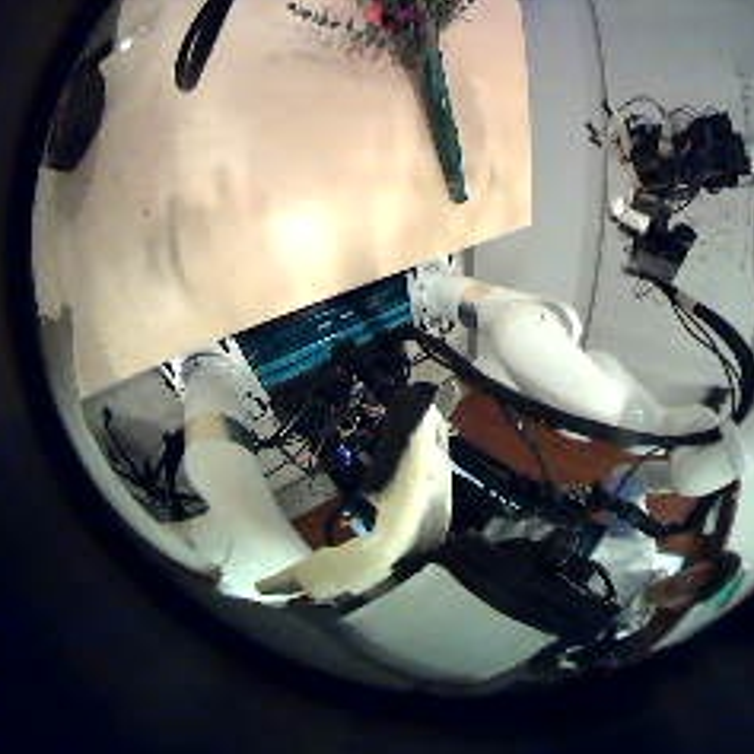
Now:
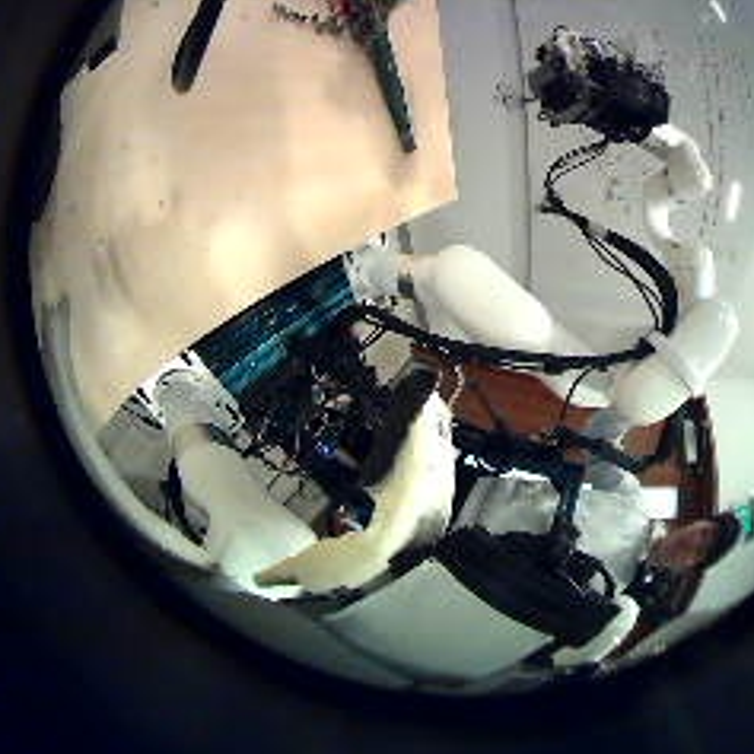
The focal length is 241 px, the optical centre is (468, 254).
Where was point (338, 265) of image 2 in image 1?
[400, 280]
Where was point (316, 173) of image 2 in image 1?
[390, 183]
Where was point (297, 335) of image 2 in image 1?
[345, 342]
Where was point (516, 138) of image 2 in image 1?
[595, 164]
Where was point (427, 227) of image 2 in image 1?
[496, 251]
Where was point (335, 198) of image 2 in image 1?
[407, 212]
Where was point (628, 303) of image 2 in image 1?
[689, 357]
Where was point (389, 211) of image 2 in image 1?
[460, 231]
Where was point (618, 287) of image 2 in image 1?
[683, 339]
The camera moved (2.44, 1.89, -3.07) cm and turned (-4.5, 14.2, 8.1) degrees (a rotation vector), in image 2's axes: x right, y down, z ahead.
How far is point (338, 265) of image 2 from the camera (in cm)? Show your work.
Same point in image 1: (400, 280)
Lens distortion: too large to triangulate
Depth ≈ 46.0 cm
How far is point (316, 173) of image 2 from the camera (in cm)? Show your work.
Same point in image 1: (390, 183)
Lens distortion: too large to triangulate
Depth ≈ 35.2 cm
